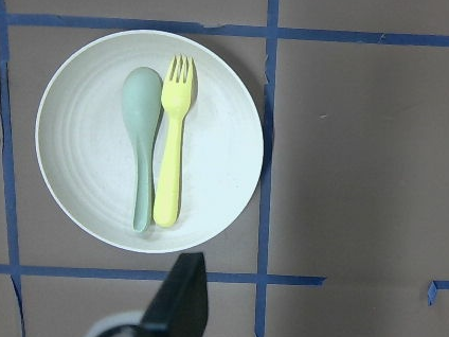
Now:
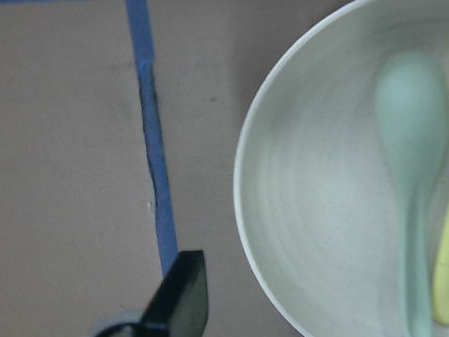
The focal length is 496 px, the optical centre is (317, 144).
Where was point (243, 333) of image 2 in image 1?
[48, 225]
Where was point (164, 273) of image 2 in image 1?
[5, 182]
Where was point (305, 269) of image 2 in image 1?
[86, 188]
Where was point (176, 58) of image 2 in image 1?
[20, 60]
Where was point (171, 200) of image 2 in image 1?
[11, 139]
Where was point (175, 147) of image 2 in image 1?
[16, 109]
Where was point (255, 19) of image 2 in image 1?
[63, 43]
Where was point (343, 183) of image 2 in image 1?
[109, 139]
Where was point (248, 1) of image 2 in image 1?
[60, 33]
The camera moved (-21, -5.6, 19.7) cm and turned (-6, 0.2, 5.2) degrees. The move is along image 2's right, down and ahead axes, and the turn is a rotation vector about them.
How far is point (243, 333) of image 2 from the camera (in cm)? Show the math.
In image 1: (48, 225)
Lens distortion: small
Corrected for the turn = (48, 225) rotated by (6, -0.2, -5.2) degrees = (56, 196)
Parallax in x = 56 - 243 = -187 px
Pixels from centre = 56 - 317 = -261 px
Depth = (focal length * move right - pixels from centre * move ahead) / parallax = (496 * (-21) - (-261) * 19.7) / (-187) = (-10416 - (-5141.7)) / (-187) = -5274.3 / (-187) = 28.2 cm
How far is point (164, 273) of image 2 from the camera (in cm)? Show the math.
In image 1: (5, 182)
Lens distortion: small
Corrected for the turn = (5, 182) rotated by (6, -0.2, -5.2) degrees = (7, 158)
Parallax in x = 7 - 164 = -157 px
Pixels from centre = 7 - 317 = -310 px
Depth = (focal length * move right - pixels from centre * move ahead) / parallax = (496 * (-21) - (-310) * 19.7) / (-157) = (-10416 - (-6107)) / (-157) = -4309 / (-157) = 27.4 cm
